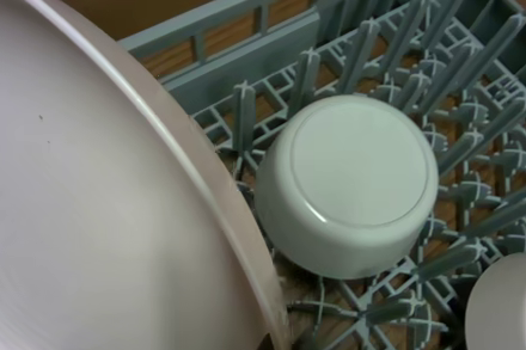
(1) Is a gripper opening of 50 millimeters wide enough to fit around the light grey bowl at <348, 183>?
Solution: nope
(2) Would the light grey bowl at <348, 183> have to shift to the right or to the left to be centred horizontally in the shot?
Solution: left
